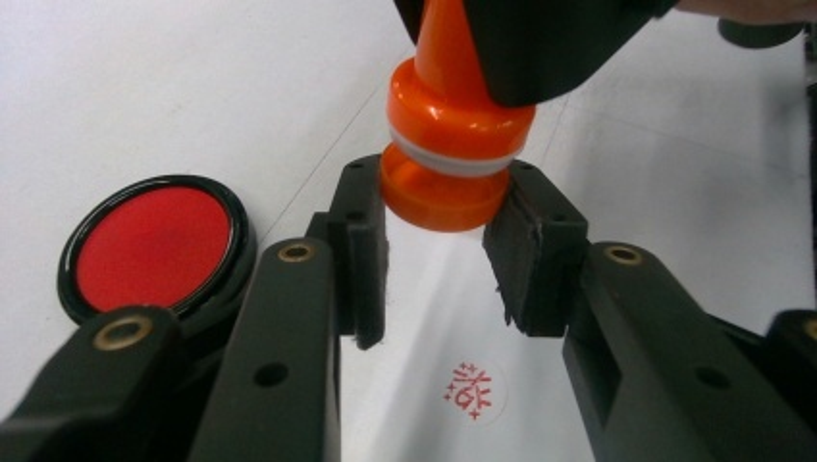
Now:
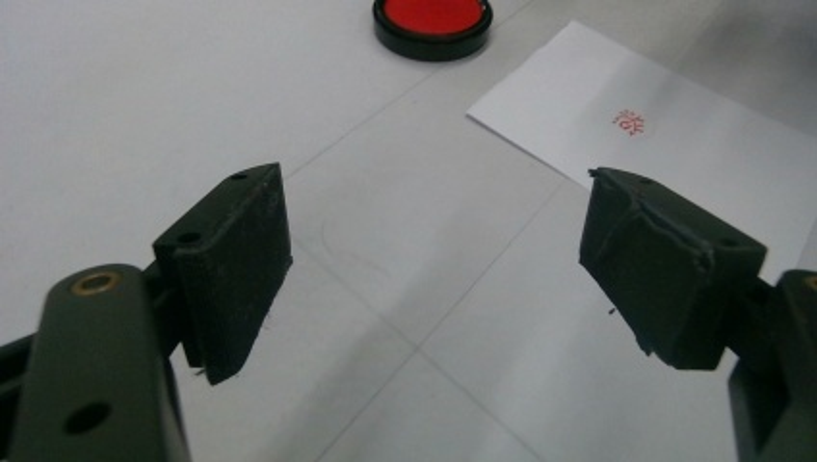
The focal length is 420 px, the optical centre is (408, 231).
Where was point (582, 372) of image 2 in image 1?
out of view
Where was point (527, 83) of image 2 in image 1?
hidden
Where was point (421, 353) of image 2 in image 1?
out of view
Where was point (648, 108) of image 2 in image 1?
[493, 345]
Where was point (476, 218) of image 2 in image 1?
out of view
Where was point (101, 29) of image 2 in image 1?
out of view
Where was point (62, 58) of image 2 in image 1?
out of view
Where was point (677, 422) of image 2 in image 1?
out of view
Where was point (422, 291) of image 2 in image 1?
out of view
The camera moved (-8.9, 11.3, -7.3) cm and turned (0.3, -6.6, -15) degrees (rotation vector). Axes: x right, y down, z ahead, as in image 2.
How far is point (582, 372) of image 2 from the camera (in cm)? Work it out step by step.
In image 1: out of view, so can't triangulate
Depth ≈ 14.3 cm
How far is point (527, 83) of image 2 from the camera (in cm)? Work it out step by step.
In image 1: hidden, so can't triangulate
Depth ≈ 22.3 cm
